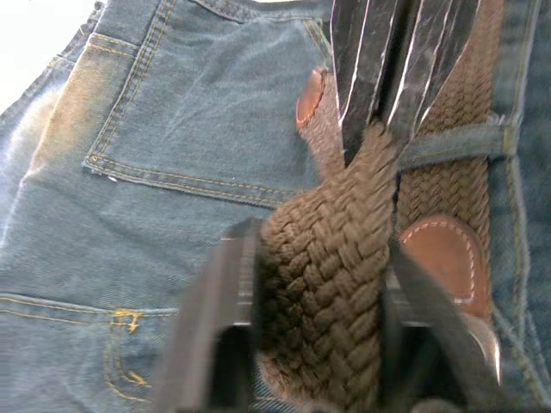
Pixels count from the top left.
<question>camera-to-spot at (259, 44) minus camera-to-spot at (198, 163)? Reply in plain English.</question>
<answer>From the camera, the spot at (259, 44) is more distant than the spot at (198, 163) by 3.7 centimetres.</answer>
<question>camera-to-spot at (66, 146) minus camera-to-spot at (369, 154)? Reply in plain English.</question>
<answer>From the camera, the spot at (66, 146) is more distant than the spot at (369, 154) by 16.4 centimetres.</answer>
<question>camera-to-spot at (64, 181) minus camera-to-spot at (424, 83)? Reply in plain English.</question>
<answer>From the camera, the spot at (64, 181) is more distant than the spot at (424, 83) by 14.9 centimetres.</answer>
